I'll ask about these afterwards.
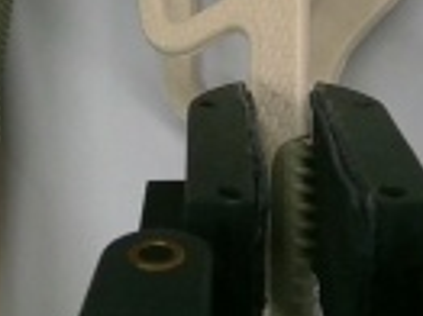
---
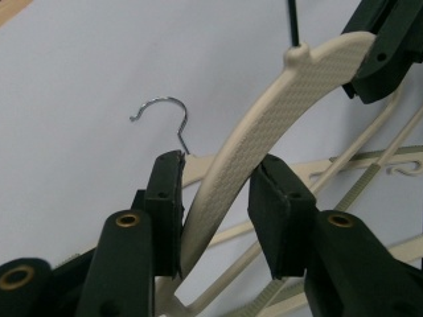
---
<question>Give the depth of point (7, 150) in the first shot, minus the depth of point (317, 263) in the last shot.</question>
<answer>9.8cm.</answer>
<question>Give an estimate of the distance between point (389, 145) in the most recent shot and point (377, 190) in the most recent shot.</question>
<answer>Approx. 4.3cm.</answer>
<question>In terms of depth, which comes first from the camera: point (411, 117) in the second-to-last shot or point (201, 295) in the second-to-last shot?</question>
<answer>Point (201, 295) in the second-to-last shot.</answer>
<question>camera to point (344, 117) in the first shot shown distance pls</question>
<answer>Approx. 9.3cm.</answer>
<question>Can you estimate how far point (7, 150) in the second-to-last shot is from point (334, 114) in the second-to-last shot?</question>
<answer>Approx. 10.3cm.</answer>
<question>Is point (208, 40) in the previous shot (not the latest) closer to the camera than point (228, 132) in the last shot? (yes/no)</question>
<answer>Yes.</answer>
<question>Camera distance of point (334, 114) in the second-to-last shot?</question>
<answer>Approx. 9.4cm.</answer>
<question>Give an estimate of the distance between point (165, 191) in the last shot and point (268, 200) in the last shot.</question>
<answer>Approx. 3.0cm.</answer>
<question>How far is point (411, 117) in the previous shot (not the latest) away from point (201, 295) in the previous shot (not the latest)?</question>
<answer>Approx. 9.4cm.</answer>
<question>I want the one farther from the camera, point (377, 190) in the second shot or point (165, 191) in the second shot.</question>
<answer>Point (377, 190) in the second shot.</answer>
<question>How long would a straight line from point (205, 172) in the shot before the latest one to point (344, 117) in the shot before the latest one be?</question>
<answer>Approx. 2.1cm.</answer>
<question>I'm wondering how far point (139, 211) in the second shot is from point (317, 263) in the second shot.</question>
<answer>Approx. 4.8cm.</answer>
